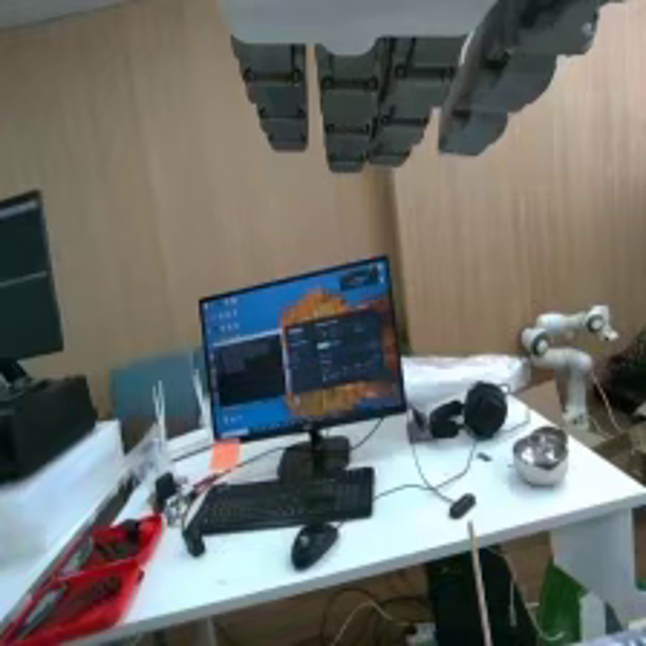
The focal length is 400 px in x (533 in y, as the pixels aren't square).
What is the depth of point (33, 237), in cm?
104.0
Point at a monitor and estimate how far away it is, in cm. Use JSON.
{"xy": [310, 353], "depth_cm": 108.1}
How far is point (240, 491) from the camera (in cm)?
101.7
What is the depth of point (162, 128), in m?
2.497
